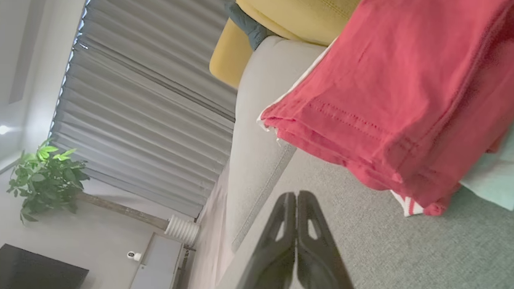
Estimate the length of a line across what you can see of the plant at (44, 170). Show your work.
Real span ≈ 66.4 cm
Edges: (39, 146), (53, 209)
Apparent span = √((53 - 39)² + (209 - 146)²) = 65 px
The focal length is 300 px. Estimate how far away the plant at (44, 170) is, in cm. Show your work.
Distance = focal length × real span / apparent span = 300 × 66.4 / 65 = 306.5 cm
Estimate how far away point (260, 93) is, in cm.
113.2
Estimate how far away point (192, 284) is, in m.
2.724
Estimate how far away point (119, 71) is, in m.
3.476
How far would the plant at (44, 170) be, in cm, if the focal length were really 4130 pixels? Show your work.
Distance = focal length × real span / apparent span = 4130 × 66.4 / 65 = 4219.0 cm
